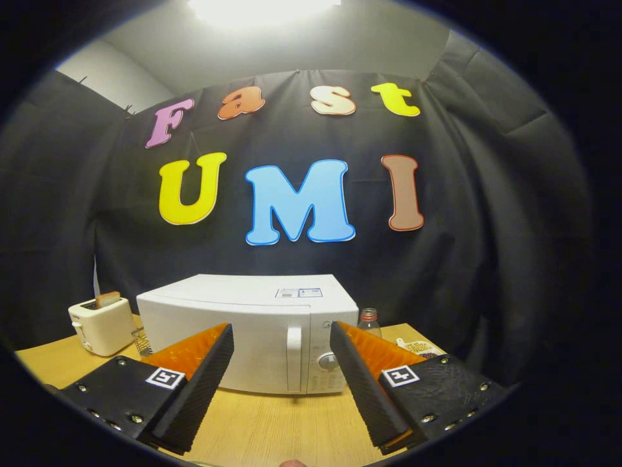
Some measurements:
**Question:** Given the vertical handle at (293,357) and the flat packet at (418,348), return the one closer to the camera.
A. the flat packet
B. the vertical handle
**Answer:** B

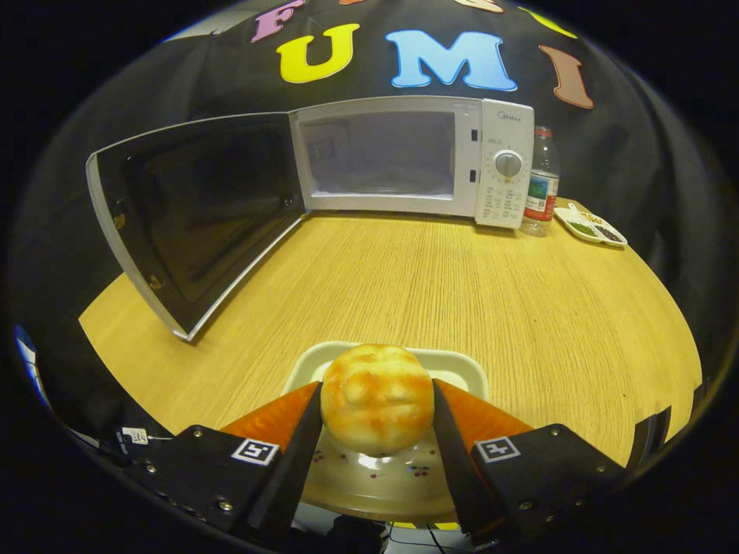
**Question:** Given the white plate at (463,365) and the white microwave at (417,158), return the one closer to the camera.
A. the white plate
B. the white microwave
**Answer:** A

